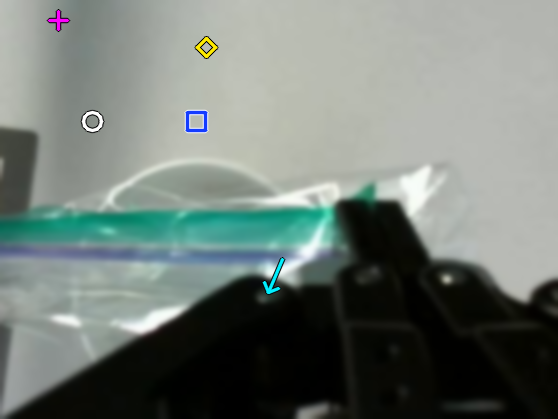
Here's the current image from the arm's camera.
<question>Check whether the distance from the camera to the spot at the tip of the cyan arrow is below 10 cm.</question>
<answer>No</answer>
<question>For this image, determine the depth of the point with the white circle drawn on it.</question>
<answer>35.8 cm</answer>
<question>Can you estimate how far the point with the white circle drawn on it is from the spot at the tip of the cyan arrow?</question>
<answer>26.2 cm</answer>
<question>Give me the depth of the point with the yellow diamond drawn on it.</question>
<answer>35.6 cm</answer>
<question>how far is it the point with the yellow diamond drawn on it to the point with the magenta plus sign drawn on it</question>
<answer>7.9 cm</answer>
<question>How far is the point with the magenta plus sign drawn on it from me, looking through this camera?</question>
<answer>35.5 cm</answer>
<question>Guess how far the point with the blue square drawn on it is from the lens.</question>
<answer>35.7 cm</answer>
